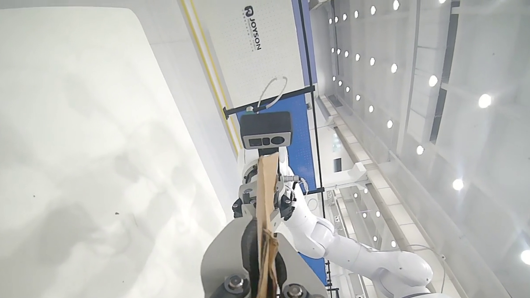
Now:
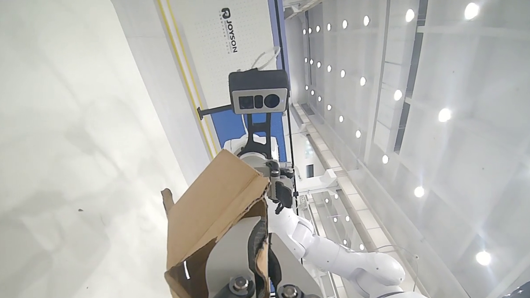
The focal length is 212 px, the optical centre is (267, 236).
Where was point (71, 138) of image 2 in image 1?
[107, 150]
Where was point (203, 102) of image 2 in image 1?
[229, 100]
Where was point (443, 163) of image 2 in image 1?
[485, 152]
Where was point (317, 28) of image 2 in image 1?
[344, 16]
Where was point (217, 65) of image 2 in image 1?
[241, 63]
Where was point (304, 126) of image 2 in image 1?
[331, 118]
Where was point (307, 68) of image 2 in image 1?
[334, 58]
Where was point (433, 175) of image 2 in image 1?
[474, 165]
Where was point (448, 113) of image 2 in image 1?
[489, 99]
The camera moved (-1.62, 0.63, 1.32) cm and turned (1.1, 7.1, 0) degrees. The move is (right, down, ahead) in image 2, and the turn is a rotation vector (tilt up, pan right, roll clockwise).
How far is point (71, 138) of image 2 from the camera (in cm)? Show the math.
In image 1: (107, 150)
Lens distortion: too large to triangulate
Depth ≈ 27.1 cm
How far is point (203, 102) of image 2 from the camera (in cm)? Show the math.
In image 1: (229, 100)
Lens distortion: small
Corrected for the turn = (229, 100) rotated by (-1.1, -7.1, 0) degrees = (202, 102)
Parallax in x = 202 - 203 = -1 px, too small to triangulate
Depth ≈ 266.2 cm
